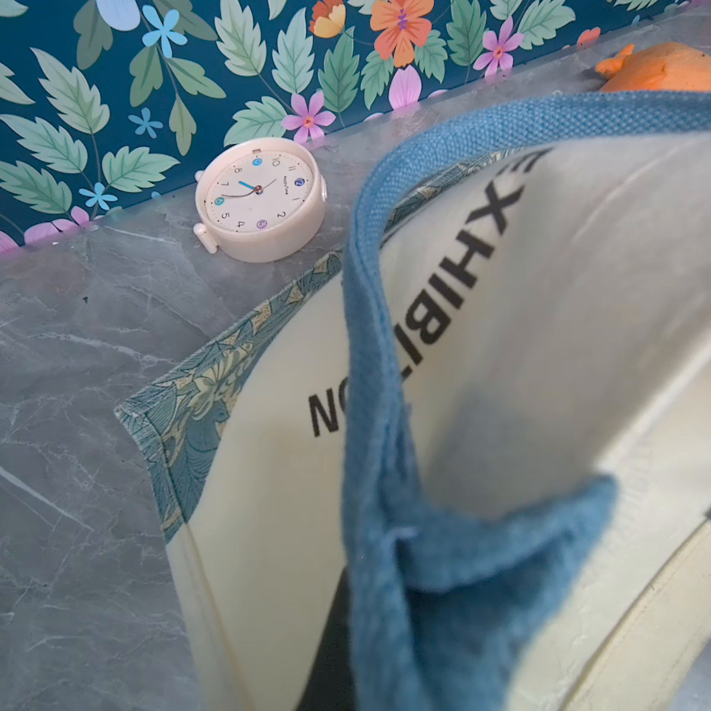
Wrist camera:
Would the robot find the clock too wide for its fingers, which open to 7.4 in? No.
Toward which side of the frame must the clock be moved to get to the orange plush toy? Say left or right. Right.
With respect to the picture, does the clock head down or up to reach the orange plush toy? Up.
